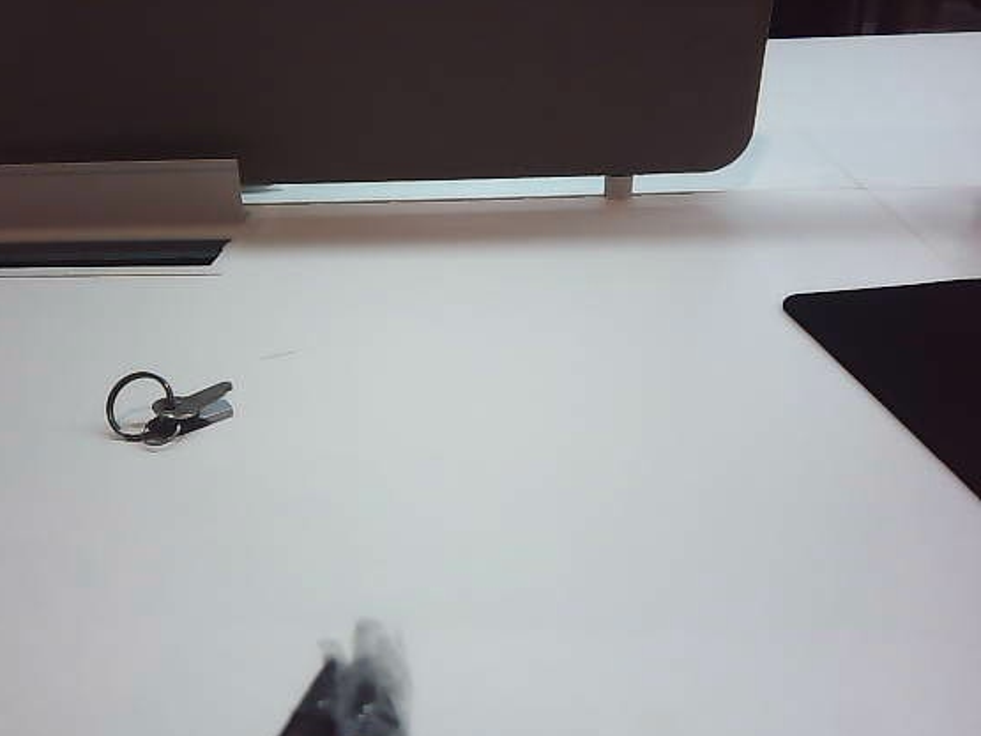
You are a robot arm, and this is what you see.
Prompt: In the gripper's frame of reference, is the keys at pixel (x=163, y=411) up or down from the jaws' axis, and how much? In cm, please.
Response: down by 16.1

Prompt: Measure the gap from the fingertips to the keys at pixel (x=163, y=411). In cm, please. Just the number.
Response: 34.8

